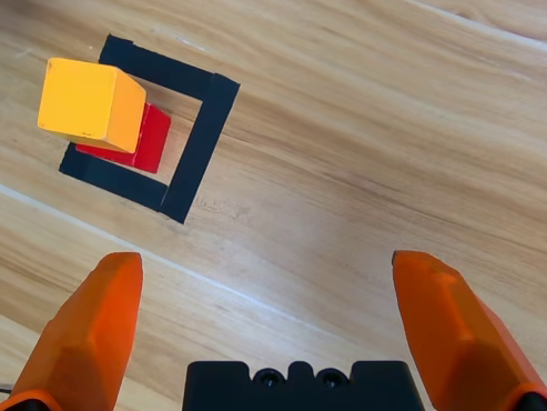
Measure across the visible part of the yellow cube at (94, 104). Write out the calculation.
True size ~ 5.3 cm
Opposite edges: (43, 95), (142, 113)
Size in pixels = sqrt((142 - 43)**2 + (113 - 95)**2) = 101 px
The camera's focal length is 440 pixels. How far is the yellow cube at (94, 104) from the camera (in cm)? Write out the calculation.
Depth = focal length * true size / size in pixels = 440 * 5.3 / 101 = 23.1 cm
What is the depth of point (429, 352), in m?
0.118
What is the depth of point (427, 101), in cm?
27.4
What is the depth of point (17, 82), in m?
0.317
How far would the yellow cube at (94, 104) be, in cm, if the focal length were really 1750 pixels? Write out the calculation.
Depth = focal length * true size / size in pixels = 1750 * 5.3 / 101 = 91.8 cm
